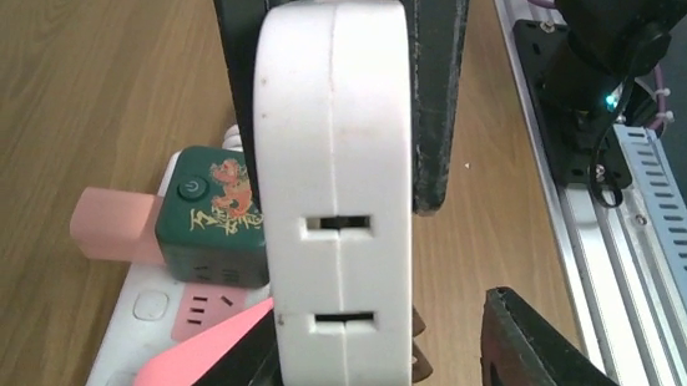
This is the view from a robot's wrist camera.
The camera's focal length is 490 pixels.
Prompt: Are the gripper fingertips closer than 500 mm to the long white power strip at (145, 314)? Write 1 for yes and 0 for no.
Response: 1

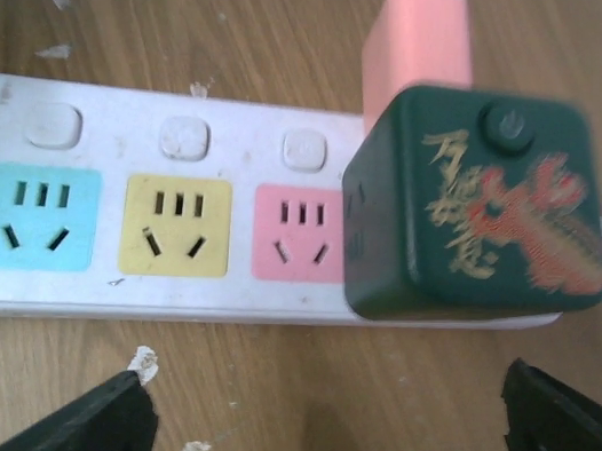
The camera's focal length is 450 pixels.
Prompt: Are the gripper fingertips closer than 90 mm to the dark green block-shaped plug? Write 1 for yes and 0 for no.
Response: 1

